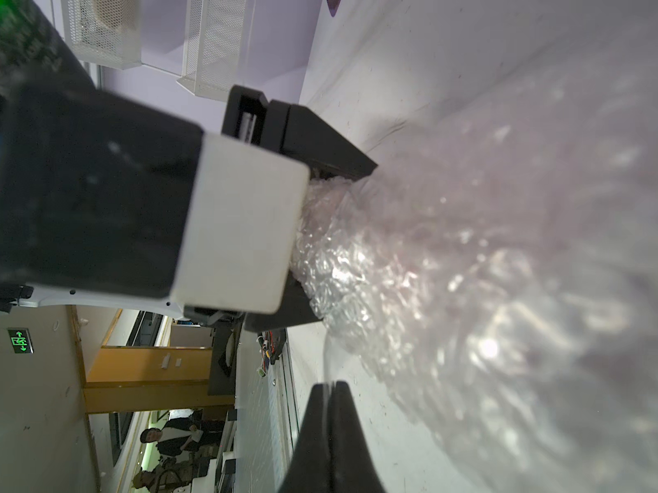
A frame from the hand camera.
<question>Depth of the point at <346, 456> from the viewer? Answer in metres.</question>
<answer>0.064</answer>
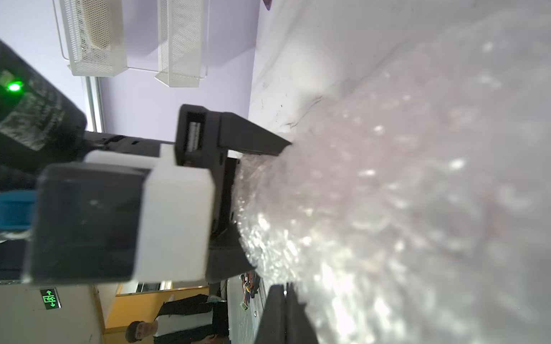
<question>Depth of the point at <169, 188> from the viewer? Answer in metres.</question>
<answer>0.075</answer>
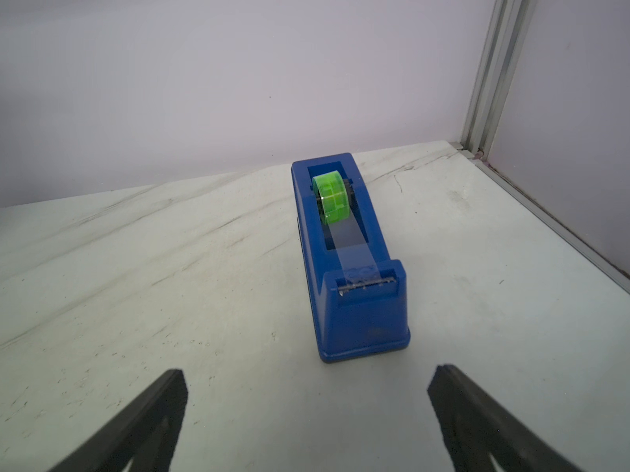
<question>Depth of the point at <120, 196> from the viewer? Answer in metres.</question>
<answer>0.366</answer>
